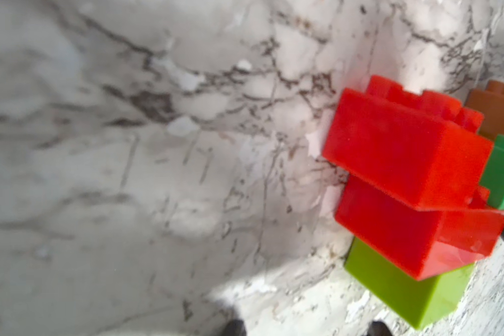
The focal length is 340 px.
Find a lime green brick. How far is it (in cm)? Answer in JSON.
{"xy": [425, 301], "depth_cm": 10.3}
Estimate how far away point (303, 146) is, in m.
0.089
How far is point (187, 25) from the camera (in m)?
0.060
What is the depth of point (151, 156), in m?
0.064
